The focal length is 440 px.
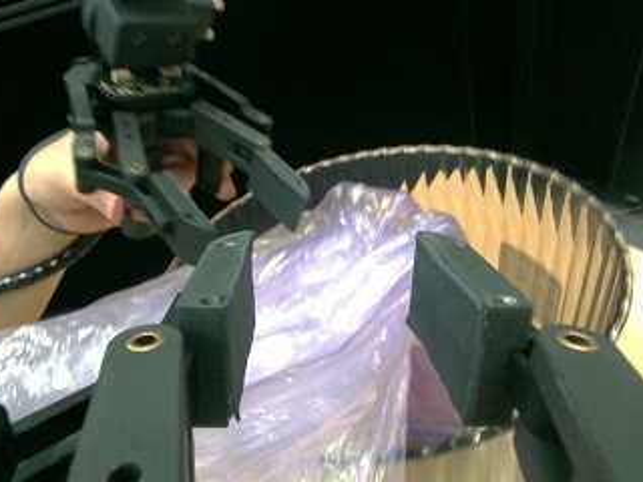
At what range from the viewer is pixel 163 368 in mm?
61

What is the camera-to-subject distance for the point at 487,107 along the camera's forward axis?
156.0 cm

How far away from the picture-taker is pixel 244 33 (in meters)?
1.104

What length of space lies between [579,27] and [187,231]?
1.487 m

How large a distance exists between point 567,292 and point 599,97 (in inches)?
55.06

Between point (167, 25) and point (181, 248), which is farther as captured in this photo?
point (167, 25)

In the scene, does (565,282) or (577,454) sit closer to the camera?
(577,454)

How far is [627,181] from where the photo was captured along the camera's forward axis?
1.451 meters

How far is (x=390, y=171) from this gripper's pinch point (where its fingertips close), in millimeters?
183

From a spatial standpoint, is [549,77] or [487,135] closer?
[549,77]

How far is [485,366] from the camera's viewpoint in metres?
0.076

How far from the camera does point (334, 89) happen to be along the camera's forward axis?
1282mm

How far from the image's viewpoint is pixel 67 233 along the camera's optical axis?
1.033 ft

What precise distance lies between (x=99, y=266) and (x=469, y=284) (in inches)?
53.45

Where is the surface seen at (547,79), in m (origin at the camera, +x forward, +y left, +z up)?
(1.417, -0.715, 0.514)

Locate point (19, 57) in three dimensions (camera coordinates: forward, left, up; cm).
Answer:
(93.9, 68.0, 41.4)

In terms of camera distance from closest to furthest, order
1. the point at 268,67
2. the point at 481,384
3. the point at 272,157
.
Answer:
the point at 481,384 → the point at 272,157 → the point at 268,67

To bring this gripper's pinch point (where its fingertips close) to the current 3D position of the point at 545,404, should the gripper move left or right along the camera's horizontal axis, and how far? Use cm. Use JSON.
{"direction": "right", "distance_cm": 3.1}

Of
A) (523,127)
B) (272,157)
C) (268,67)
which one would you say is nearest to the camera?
(272,157)

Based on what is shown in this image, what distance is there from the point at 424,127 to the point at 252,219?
1.320 m

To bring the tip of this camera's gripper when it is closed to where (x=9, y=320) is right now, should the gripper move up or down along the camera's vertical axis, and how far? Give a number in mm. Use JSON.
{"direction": "down", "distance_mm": 58}

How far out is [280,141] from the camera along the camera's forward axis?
4.218ft

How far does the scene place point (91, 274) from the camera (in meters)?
1.254

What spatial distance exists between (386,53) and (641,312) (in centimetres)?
107.7

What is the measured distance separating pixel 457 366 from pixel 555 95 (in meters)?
1.607

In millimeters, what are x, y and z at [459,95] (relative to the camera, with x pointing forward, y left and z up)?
(1491, -461, 490)

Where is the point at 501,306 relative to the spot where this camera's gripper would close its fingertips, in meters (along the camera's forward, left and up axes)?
(-0.040, -0.026, -0.004)
